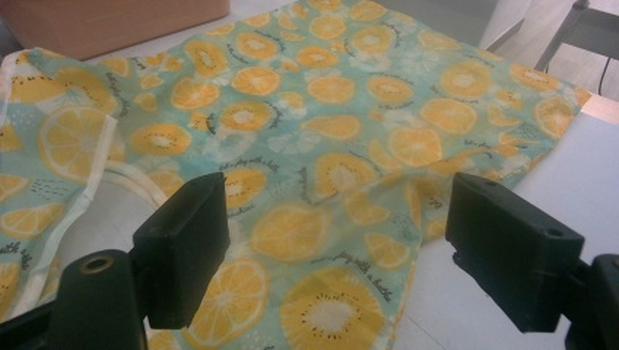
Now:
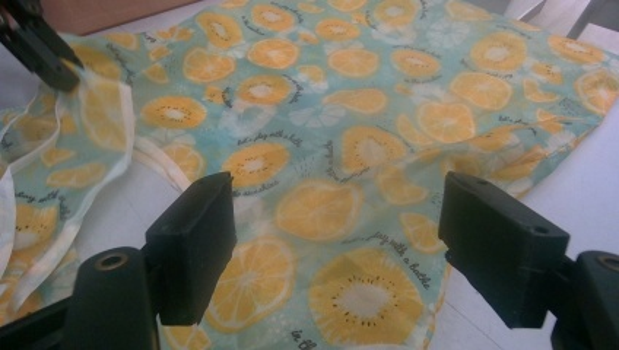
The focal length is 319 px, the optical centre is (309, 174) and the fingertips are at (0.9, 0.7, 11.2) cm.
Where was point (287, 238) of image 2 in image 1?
[261, 259]
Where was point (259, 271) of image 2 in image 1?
[235, 292]
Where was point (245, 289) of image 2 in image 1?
[222, 309]
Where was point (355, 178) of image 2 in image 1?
[326, 202]
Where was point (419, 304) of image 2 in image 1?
[380, 316]
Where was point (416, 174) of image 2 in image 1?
[380, 196]
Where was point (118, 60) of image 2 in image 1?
[113, 89]
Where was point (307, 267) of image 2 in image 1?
[279, 286]
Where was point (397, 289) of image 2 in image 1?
[361, 304]
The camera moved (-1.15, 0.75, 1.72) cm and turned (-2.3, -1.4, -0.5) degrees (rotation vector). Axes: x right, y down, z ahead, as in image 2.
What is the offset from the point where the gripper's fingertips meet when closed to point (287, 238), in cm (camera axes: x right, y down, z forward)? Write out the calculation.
In image 1: (261, 259)
Lens distortion: small
Without the rotation = (261, 259) rotated by (2.3, 1.4, 0.5) degrees = (269, 245)
Parallax in x = 269 − 287 = -18 px
Pixels from centre = 269 − 309 = -40 px
Depth = (focal length × move right − pixels from centre × move ahead) / parallax = (319 × (-1.15) − (-40) × 1.72) / (-18) = (-366.85 − (-68.8)) / (-18) = -298.05 / (-18) = 16.6 cm
Right of the camera = (x − centre x) × depth / focal length = (287 − 309) × 16.6 / 319 = -1.1 cm
Down from the camera = (y − centre y) × depth / focal length = (238 − 174) × 16.6 / 319 = 3.3 cm
Offset = (right, down, depth) − fingertips = (-1.1, 3.3, 16.6) − (0.9, 0.7, 11.2) = (-2.0, 2.6, 5.4) cm
Between the fingers? no
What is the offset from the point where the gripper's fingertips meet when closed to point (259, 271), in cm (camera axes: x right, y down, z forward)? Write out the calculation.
In image 1: (235, 292)
Lens distortion: small
Without the rotation = (235, 292) rotated by (2.3, 1.4, 0.5) degrees = (243, 276)
Parallax in x = 243 − 259 = -16 px
Pixels from centre = 243 − 309 = -66 px
Depth = (focal length × move right − pixels from centre × move ahead) / parallax = (319 × (-1.15) − (-66) × 1.72) / (-16) = (-366.85 − (-113.52)) / (-16) = -253.33 / (-16) = 15.8 cm
Right of the camera = (x − centre x) × depth / focal length = (259 − 309) × 15.8 / 319 = -2.5 cm
Down from the camera = (y − centre y) × depth / focal length = (271 − 174) × 15.8 / 319 = 4.8 cm
Offset = (right, down, depth) − fingertips = (-2.5, 4.8, 15.8) − (0.9, 0.7, 11.2) = (-3.4, 4.1, 4.6) cm
Between the fingers? no
